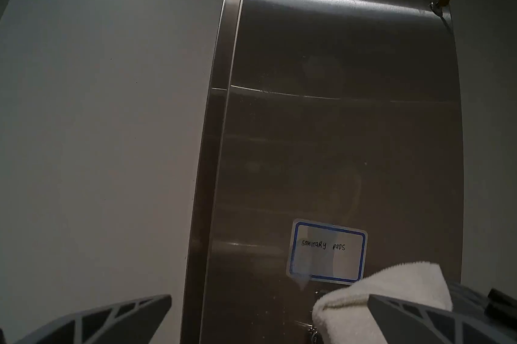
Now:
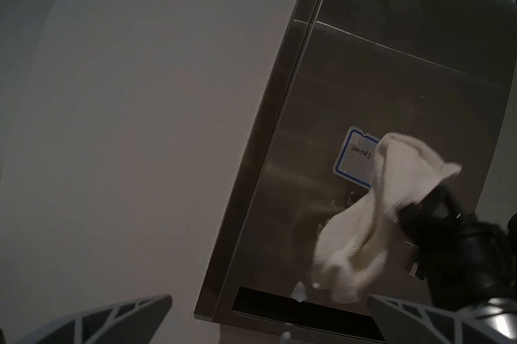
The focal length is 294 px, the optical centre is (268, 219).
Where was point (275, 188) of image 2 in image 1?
[223, 312]
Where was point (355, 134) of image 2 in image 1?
[302, 226]
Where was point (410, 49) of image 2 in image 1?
[339, 111]
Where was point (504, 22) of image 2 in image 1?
[436, 46]
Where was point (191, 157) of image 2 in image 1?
[129, 286]
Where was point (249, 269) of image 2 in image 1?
out of view
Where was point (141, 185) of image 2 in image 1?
hidden
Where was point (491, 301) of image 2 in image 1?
out of view
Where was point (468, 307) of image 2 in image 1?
out of view
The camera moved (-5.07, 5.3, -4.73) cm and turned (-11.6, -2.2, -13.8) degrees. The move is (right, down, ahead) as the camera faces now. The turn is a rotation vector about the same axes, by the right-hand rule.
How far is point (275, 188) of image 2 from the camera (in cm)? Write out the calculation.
In image 1: (223, 312)
Lens distortion: small
Without the rotation = (223, 312) rotated by (11.6, 2.2, 13.8) degrees = (223, 239)
Parallax in x = 223 − 275 = -52 px
Pixels from centre = 223 − 268 = -45 px
Depth = (focal length × move right − pixels from centre × move ahead) / parallax = (294 × (-5.07) − (-45) × (-4.73)) / (-52) = (-1490.58 − 212.85) / (-52) = -1703.43 / (-52) = 32.8 cm
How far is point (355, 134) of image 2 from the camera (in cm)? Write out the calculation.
In image 1: (302, 226)
Lens distortion: small
Without the rotation = (302, 226) rotated by (11.6, 2.2, 13.8) degrees = (318, 176)
Parallax in y = 176 − 134 = 42 px
Pixels from centre = 176 − 219 = -43 px
Depth = (focal length × move down − pixels from centre × move ahead) / parallax = (294 × 5.3 − (-43) × (-4.73)) / 42 = (1558.2 − 203.39) / 42 = 1354.81 / 42 = 32.3 cm
